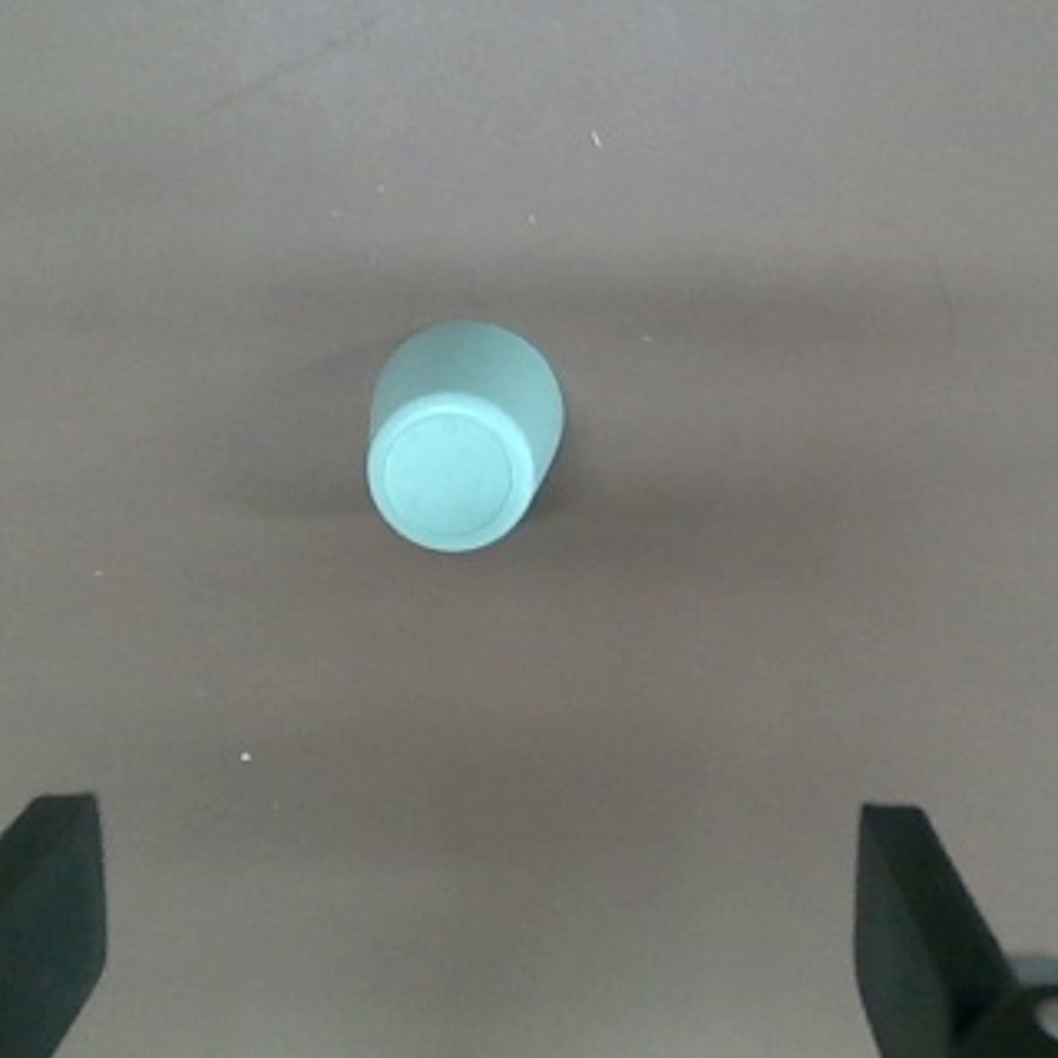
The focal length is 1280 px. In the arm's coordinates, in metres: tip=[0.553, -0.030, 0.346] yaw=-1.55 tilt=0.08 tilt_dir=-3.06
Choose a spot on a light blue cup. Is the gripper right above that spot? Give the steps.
Light blue cup: at (471, 398)
Where the gripper would land: (535, 354)
Error right in the image ~ -0.021 m
Error up in the image ~ -0.003 m
Image right, in the arm's axes = (cos(yaw), sin(yaw)) = (cos(-1.55), sin(-1.55)) = (0.021, -1.000)
Image up, in the arm's axes = (-sin(yaw), cos(yaw)) = (1.000, 0.021)
Move = error right * image right + error up * image up = -0.021 * (0.021, -1.000) + (-0.003) * (1.000, 0.021) = (-0.003, 0.021) m
Target = tip + move = (0.553, -0.030) + (-0.003, 0.021) = (0.550, -0.009) m
Distance to move = sqrt((-0.003)**2 + 0.021**2) = 0.021 m
Lined up (within 0.02 m)? 0.021 >= 0.02, so no
